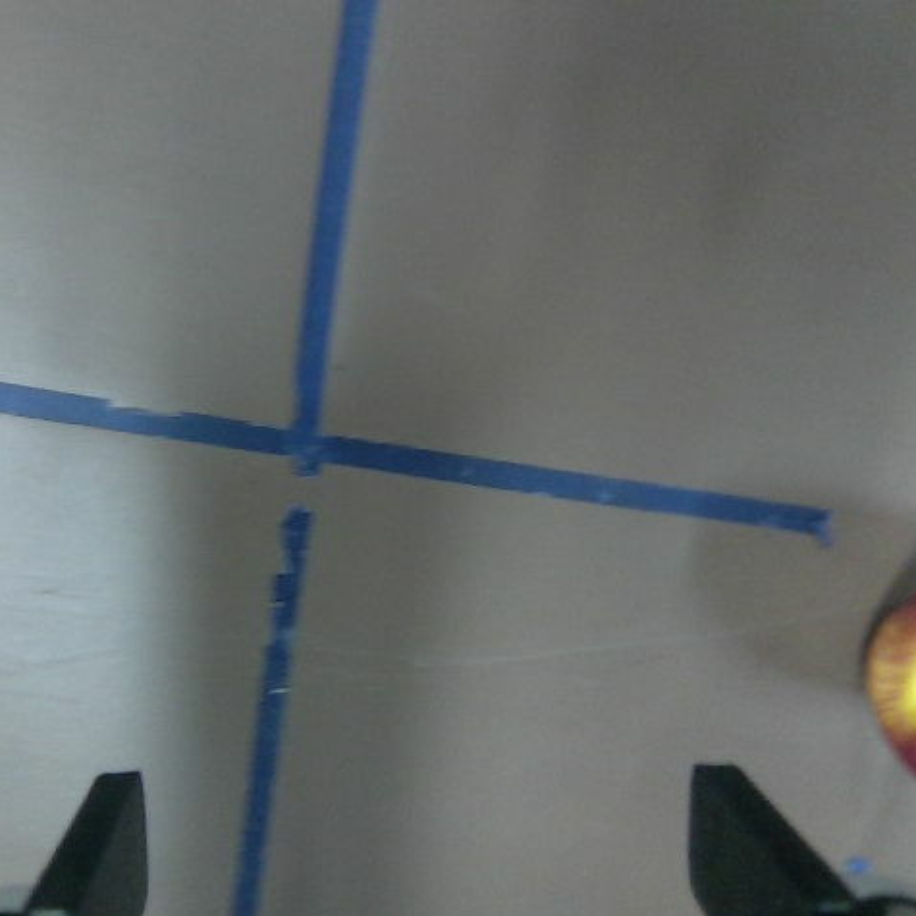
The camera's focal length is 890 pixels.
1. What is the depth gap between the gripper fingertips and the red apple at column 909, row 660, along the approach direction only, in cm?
Approx. 15.4 cm.
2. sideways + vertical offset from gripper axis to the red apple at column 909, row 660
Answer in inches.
It's 7.4 in right and 1.1 in down.
